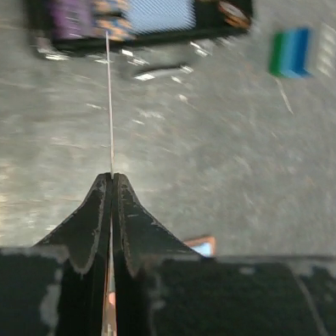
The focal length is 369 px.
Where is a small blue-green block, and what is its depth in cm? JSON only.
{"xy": [294, 52], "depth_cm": 52.0}
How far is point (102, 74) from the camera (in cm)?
38.9
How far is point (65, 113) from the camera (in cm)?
36.8
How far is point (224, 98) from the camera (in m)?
0.50
